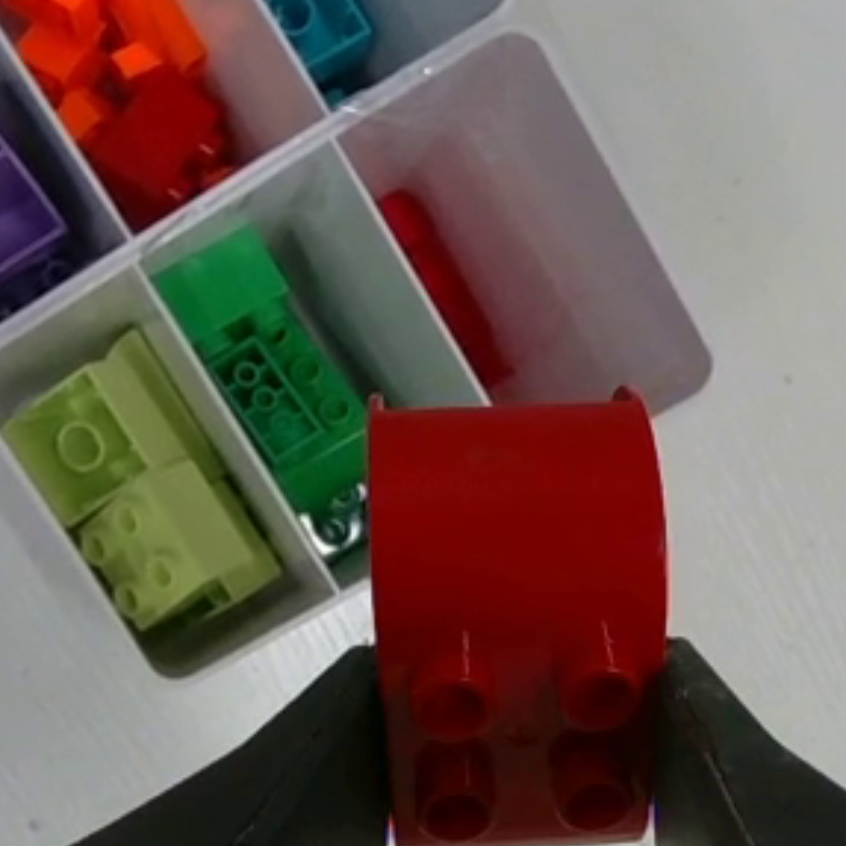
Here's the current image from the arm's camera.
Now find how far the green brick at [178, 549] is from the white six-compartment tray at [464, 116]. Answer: 5 in
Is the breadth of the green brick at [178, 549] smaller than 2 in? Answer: yes
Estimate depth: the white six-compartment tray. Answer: 12 in
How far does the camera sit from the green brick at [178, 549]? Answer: 12 in
